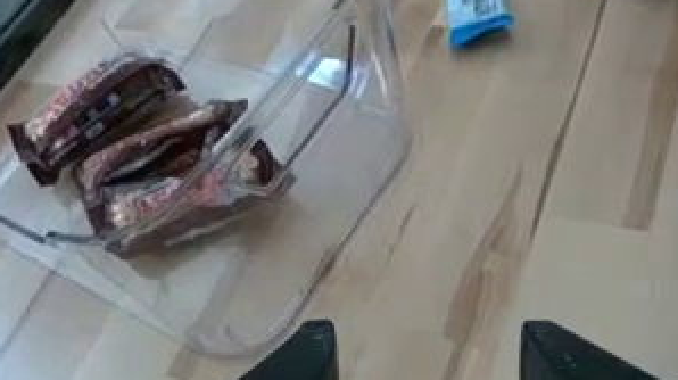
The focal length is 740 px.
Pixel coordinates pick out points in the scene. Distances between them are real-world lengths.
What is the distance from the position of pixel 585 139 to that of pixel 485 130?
0.149 ft

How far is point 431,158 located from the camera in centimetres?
34.3

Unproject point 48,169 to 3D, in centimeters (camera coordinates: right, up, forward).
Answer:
(-15.3, 1.1, 39.6)

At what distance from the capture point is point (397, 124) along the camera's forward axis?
363 millimetres

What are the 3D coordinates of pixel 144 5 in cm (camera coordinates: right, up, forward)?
(-12.9, 12.2, 50.0)

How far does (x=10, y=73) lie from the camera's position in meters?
0.49

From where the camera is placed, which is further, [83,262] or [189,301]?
[83,262]

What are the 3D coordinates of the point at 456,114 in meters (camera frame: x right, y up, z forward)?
(0.057, 0.036, 0.355)

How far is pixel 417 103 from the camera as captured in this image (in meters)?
0.37

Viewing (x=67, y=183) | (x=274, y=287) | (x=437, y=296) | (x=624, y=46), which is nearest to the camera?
(x=437, y=296)

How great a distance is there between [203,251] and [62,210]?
97 millimetres

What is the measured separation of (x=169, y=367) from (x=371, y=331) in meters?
0.09

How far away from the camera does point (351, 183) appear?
348 millimetres

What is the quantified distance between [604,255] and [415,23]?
7.06 inches

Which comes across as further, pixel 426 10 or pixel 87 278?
pixel 426 10

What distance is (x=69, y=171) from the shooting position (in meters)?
0.41

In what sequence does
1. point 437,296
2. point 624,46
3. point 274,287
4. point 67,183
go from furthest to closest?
1. point 67,183
2. point 624,46
3. point 274,287
4. point 437,296

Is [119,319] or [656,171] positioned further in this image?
[119,319]

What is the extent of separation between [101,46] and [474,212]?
0.29 meters

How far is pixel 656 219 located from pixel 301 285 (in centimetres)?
14.9

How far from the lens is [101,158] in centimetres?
38.0

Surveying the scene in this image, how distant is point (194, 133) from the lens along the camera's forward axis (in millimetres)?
364

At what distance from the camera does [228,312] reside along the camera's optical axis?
1.058ft
